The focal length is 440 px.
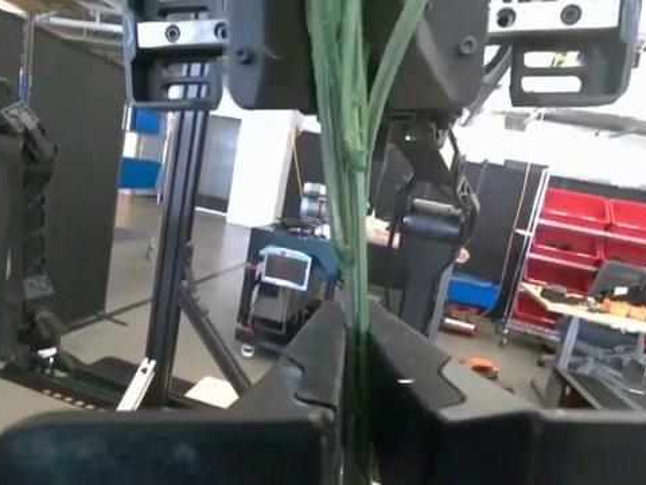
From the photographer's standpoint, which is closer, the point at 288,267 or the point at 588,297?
the point at 288,267

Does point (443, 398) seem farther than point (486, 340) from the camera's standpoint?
No

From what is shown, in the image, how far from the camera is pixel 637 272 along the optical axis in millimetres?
3163

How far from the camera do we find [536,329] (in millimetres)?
3893

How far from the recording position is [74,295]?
2716 mm

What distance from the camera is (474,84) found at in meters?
0.139

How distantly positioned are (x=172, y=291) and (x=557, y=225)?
3743 mm

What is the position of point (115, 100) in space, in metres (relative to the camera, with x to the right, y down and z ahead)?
(-1.298, -0.884, 2.668)

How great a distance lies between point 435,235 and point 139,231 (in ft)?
16.584

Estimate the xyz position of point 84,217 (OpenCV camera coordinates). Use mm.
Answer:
(-1488, -154, 2655)

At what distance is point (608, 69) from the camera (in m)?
0.143

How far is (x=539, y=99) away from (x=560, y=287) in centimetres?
366.2

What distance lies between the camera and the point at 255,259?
107.24 inches

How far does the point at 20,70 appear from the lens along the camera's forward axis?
6.633 ft

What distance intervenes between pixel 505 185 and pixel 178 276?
3.703 m

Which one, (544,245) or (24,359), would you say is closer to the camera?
(24,359)

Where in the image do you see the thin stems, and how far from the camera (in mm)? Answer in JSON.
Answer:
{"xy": [347, 202], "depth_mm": 94}

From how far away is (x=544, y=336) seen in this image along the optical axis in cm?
388.6
